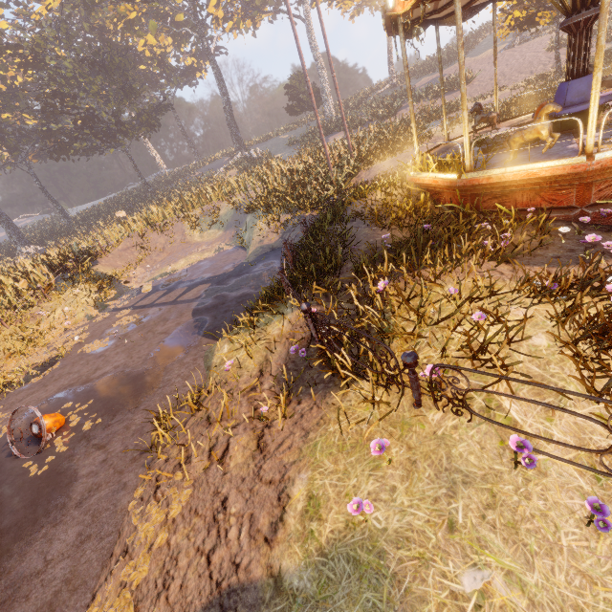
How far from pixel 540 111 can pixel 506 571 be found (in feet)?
23.0

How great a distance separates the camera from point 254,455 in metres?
4.08

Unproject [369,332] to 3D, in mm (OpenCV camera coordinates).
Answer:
(953, 394, 4586)

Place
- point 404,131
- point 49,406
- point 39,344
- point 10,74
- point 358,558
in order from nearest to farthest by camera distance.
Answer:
point 358,558, point 49,406, point 39,344, point 404,131, point 10,74

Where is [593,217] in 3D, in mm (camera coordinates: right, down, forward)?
(5268, -1621, 5609)

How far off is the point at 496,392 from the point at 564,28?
8892mm

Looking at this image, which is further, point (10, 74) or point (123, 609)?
point (10, 74)

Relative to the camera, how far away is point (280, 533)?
3066 millimetres

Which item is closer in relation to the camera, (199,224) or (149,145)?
(199,224)

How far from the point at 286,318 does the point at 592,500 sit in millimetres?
4786

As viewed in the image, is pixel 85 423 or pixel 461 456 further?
pixel 85 423

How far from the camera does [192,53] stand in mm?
43562

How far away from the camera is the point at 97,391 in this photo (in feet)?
24.2

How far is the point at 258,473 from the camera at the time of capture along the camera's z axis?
3826 millimetres

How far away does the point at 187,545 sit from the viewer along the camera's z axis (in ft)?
11.2

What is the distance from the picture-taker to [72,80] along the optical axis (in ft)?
103

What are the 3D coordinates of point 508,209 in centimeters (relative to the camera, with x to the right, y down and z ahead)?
(427, -203, 645)

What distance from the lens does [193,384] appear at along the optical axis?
6.32 metres

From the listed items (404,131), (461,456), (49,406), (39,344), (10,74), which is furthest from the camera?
(10,74)

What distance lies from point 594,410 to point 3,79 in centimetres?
5945

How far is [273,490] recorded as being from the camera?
3537mm

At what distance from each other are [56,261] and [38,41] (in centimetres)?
3087

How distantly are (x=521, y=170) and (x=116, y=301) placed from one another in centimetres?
1508
